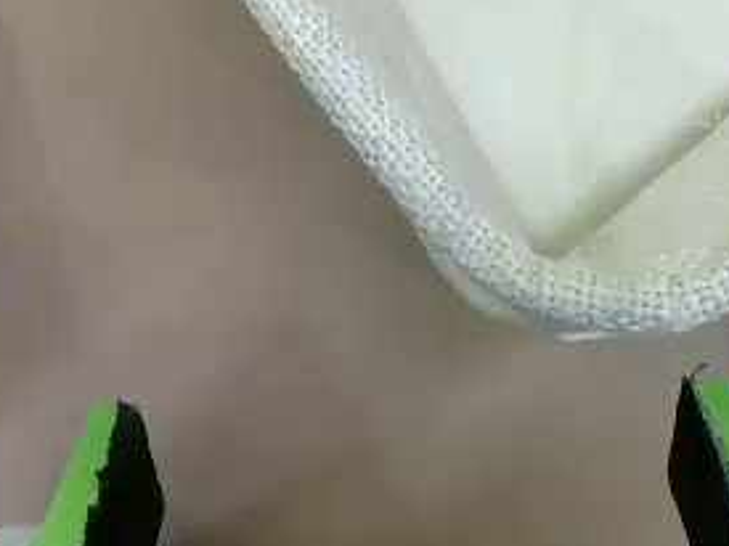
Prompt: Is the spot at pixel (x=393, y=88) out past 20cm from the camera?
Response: nope

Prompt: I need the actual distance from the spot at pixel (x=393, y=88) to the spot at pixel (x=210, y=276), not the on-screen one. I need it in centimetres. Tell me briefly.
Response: It's about 15.3cm.

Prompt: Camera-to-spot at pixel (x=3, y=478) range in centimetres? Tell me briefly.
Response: That's 26.7cm.

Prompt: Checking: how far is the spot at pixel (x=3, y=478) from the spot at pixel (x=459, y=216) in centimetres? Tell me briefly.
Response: Close to 21.0cm.

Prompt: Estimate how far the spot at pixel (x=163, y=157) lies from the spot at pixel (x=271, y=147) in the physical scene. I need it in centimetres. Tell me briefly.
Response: Around 3.1cm.

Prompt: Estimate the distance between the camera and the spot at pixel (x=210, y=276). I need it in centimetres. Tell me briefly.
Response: About 25.6cm from the camera.

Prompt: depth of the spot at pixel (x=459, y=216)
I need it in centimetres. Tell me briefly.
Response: Depth: 10.7cm.

